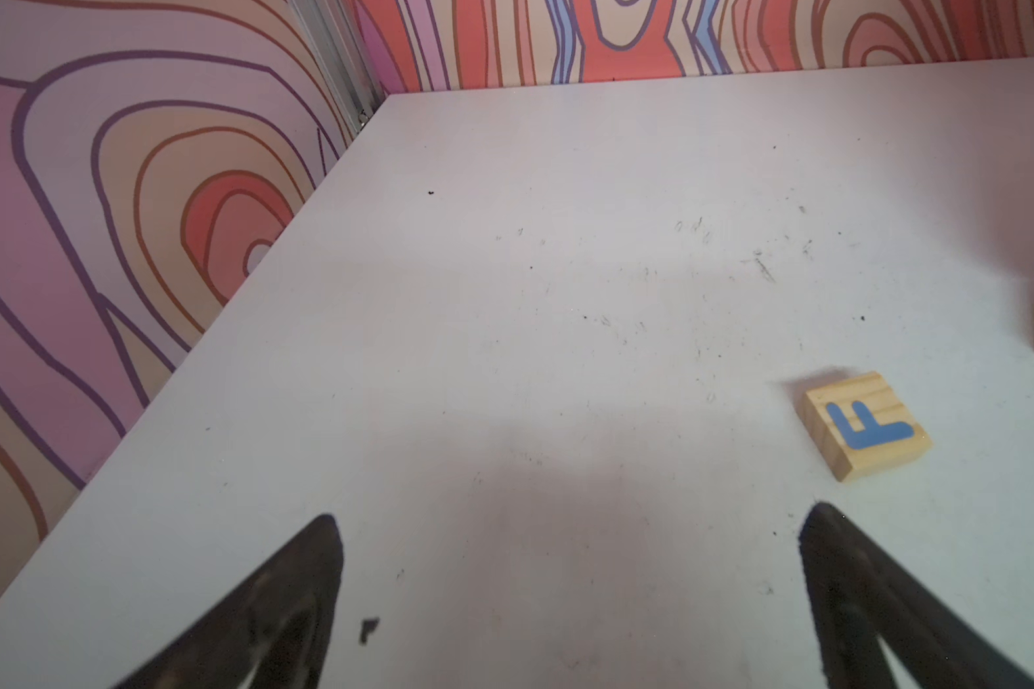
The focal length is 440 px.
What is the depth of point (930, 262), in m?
0.214
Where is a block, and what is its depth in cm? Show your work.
Location: (869, 436)
Opposite edges: (819, 450), (900, 401)
Size in pixels = √((900 - 819)² + (450 - 401)²) = 95 px
Actual size ≈ 3.2 cm
Distance = focal length × actual size / size in pixels = 440 × 3.2 / 95 = 14.8 cm
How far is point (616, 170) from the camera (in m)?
0.295
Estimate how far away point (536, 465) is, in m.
0.177
